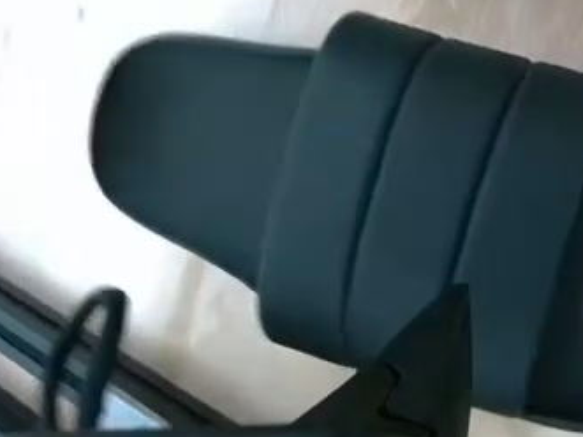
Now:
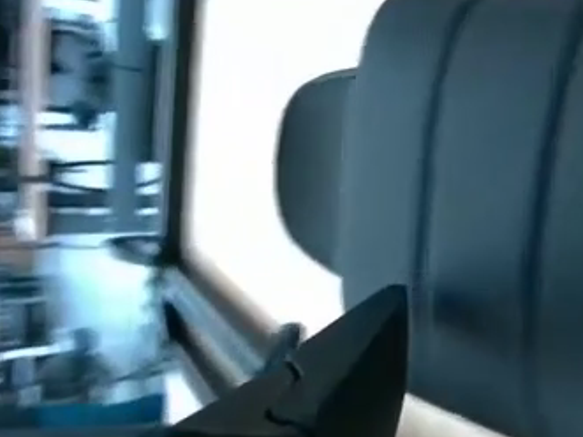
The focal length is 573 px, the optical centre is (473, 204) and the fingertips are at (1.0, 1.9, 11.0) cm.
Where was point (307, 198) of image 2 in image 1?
[129, 156]
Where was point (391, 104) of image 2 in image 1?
[346, 116]
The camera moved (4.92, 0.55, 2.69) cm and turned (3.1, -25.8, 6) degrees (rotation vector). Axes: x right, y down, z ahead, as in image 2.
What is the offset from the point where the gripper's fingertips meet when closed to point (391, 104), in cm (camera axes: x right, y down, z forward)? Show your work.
Same point in image 1: (346, 116)
Lens distortion: small
Corrected for the turn = (346, 116) rotated by (-3.1, 25.8, -6) degrees = (601, 148)
Disparity in x = 601 − 391 = 210 px
Pixels from centre = 601 − 473 = 128 px
Depth = (focal length × move right − pixels from centre × move ahead) / disparity = (573 × 4.92 − 128 × 2.69) / 210 = (2819.16 − 344.32) / 210 = 2474.84 / 210 = 11.8 cm
Right of the camera = (x − centre x) × depth / focal length = (391 − 473) × 11.8 / 573 = -1.7 cm
Down from the camera = (y − centre y) × depth / focal length = (104 − 204) × 11.8 / 573 = -2.1 cm
Offset = (right, down, depth) − fingertips = (-1.7, -2.1, 11.8) − (1.0, 1.9, 11.0) = (-2.7, -4.0, 0.8) cm
Between the fingers? no
